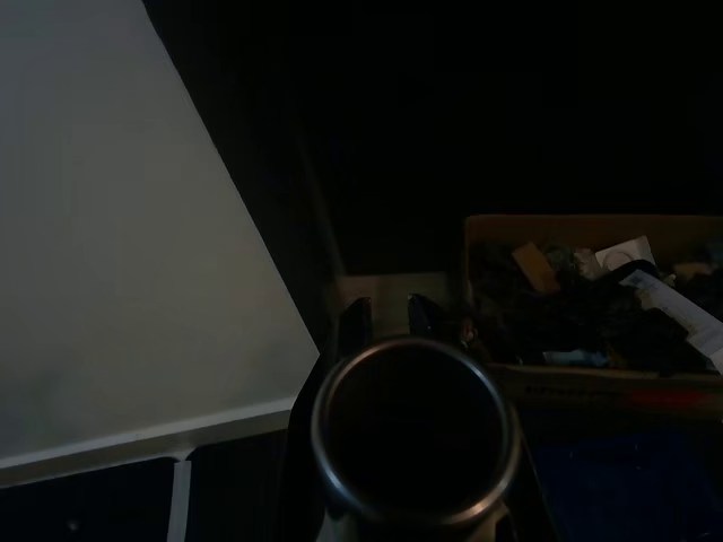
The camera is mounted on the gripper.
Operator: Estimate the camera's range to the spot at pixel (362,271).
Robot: 35.6 in
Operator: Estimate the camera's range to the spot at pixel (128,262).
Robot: 19.3 in
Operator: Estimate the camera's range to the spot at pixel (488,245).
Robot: 32.0 in
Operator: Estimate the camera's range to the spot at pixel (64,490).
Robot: 34.8 in
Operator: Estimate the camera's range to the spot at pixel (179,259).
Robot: 19.2 in
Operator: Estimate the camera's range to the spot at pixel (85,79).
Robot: 13.0 in
